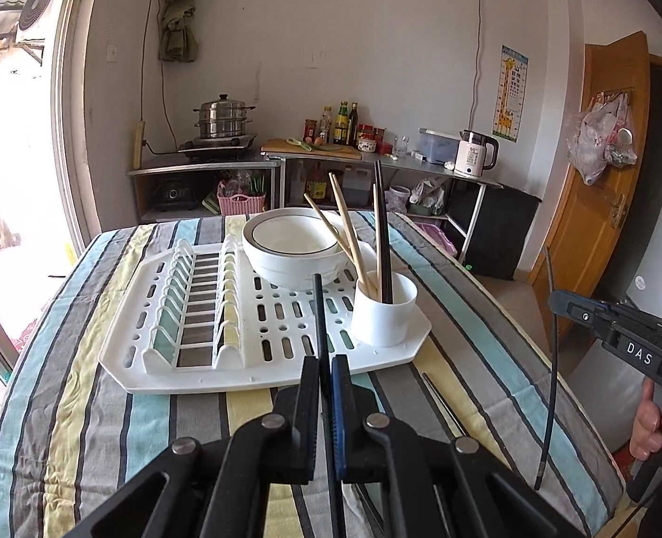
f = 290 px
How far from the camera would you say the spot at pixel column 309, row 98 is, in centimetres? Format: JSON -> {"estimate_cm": 140.8}
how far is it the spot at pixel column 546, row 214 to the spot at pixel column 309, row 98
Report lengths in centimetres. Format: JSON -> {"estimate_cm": 176.6}
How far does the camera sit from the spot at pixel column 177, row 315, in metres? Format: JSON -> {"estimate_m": 0.318}
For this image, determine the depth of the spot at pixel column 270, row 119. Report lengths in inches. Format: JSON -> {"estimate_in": 57.0}
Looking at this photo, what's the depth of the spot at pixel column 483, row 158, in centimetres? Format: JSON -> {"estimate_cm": 121.1}
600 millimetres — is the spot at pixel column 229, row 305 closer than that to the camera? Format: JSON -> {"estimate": true}
